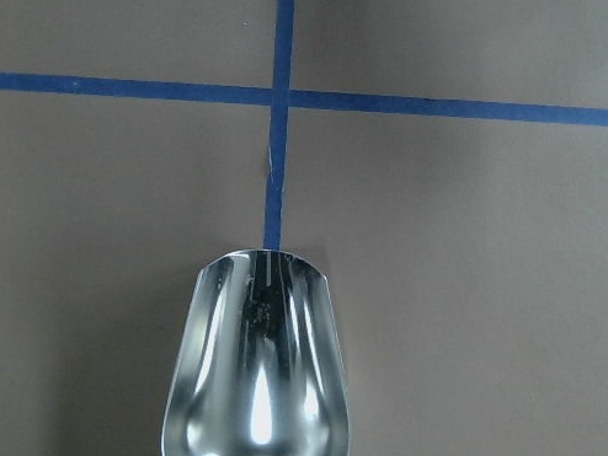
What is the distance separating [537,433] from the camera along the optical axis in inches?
13.22

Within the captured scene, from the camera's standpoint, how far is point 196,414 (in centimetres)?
30.8

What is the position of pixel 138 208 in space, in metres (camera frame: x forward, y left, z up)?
(0.333, 0.096, 0.011)

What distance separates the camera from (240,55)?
33.6cm

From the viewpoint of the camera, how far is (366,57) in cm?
33.7

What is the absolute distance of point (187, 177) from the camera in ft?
1.10

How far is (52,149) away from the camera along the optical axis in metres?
0.33

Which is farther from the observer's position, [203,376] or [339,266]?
[339,266]

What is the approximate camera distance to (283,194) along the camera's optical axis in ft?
1.10

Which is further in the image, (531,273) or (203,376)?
(531,273)

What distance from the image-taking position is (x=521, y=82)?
33.9 centimetres

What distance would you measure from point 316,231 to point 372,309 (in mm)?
56

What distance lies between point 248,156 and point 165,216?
0.06m

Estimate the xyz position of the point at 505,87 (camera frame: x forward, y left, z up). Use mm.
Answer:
(338, -119, 83)

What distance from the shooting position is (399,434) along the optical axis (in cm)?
33.4

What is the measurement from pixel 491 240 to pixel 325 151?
4.41 inches

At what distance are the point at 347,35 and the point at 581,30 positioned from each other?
140mm

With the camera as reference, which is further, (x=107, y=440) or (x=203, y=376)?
(x=107, y=440)

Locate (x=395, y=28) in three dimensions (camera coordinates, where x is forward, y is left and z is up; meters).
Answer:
(0.338, -0.054, 0.117)

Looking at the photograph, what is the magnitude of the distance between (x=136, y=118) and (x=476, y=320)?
233mm

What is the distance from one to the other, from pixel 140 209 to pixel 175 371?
9.6cm
